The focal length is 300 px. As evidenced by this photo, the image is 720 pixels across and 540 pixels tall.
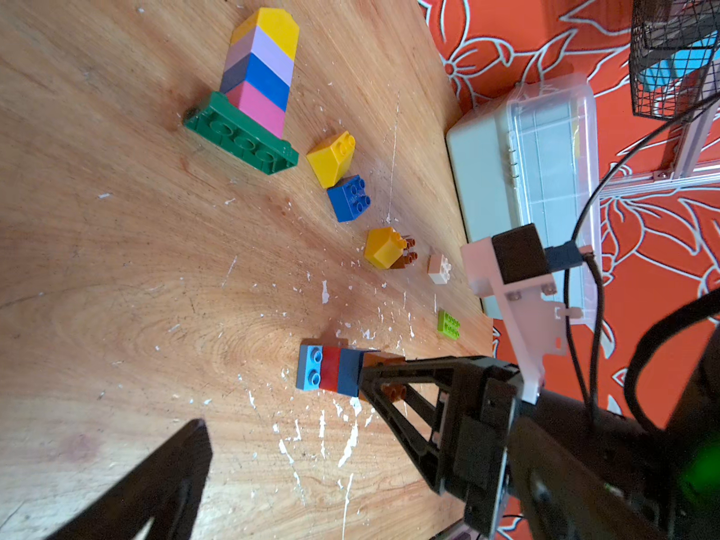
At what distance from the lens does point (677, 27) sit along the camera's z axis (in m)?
0.342

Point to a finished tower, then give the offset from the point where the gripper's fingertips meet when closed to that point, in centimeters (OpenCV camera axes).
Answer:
[260, 79], offset (-6.2, -16.1, 9.0)

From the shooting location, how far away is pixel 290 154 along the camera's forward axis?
203 millimetres

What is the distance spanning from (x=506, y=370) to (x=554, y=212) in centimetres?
42.2

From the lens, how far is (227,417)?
0.192 meters

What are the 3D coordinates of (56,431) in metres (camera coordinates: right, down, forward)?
(-0.130, 0.064, 0.129)

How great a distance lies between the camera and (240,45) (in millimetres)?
194

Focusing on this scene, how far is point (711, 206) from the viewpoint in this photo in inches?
25.10

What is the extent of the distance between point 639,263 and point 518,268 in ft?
2.393

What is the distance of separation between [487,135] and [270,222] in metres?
0.418

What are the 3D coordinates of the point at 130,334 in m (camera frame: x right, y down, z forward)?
(-0.116, 0.030, 0.152)

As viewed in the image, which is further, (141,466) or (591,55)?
(591,55)

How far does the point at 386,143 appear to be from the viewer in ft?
1.218

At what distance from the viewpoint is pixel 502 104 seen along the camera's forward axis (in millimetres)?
471

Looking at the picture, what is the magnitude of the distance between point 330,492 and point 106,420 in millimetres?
193

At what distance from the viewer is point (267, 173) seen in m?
0.224

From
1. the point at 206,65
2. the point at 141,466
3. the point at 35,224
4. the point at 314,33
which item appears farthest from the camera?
the point at 314,33

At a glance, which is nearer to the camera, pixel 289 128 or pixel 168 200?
pixel 168 200
